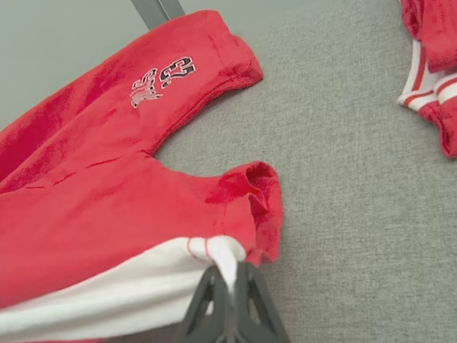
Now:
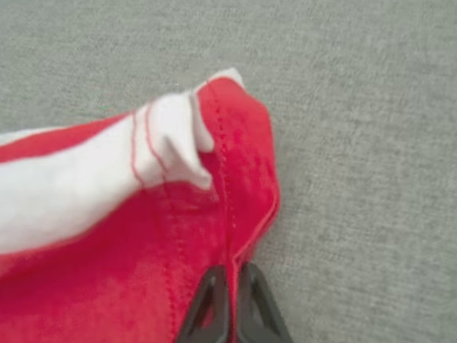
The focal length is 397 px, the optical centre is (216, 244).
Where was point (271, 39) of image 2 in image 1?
hidden
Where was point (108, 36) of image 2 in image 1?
hidden
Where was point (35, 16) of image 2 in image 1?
hidden
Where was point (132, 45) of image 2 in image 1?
hidden
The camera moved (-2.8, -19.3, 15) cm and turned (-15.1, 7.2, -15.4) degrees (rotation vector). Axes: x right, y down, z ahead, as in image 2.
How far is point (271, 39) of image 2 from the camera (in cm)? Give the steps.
Same point in image 1: hidden, so can't triangulate
Estimated depth ≈ 14.7 cm
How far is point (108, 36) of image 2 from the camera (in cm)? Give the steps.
Same point in image 1: hidden, so can't triangulate
Estimated depth ≈ 16.5 cm
